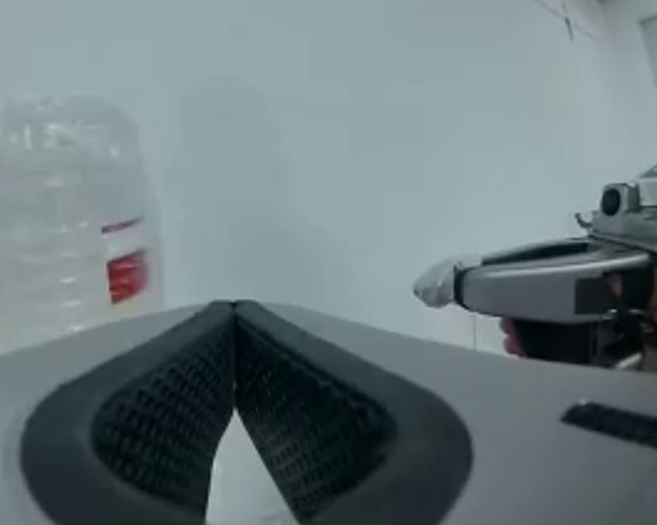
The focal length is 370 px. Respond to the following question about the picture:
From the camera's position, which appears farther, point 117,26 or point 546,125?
point 546,125

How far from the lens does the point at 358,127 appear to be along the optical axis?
3.156ft

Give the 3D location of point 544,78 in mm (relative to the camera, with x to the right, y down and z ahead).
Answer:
(1127, -820, 1676)

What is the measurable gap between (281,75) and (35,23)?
56.6 cm

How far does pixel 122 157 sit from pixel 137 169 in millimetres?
44

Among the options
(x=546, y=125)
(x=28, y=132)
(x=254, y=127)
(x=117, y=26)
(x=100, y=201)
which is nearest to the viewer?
(x=28, y=132)

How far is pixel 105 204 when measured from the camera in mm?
409

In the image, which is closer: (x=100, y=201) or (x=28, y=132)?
(x=28, y=132)

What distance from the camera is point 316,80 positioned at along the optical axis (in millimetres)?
864

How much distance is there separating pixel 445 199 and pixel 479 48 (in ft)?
2.158

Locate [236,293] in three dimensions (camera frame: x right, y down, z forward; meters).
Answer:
(-0.193, 0.072, 0.819)

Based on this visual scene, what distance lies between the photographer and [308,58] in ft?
2.761

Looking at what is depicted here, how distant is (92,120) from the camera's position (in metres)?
0.380

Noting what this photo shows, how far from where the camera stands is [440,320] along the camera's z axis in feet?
4.115

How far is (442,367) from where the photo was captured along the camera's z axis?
0.273 feet

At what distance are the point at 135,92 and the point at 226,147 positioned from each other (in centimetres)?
22.9

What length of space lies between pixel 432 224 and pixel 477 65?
664 millimetres

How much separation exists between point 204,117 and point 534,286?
698 millimetres

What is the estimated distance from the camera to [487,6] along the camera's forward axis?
1348mm

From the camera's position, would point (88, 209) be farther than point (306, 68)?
No

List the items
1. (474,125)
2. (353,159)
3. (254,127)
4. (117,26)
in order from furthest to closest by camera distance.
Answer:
1. (474,125)
2. (353,159)
3. (254,127)
4. (117,26)

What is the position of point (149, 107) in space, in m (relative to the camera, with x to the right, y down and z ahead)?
(-0.349, -0.293, 0.635)

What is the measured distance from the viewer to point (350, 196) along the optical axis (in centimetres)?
97.1
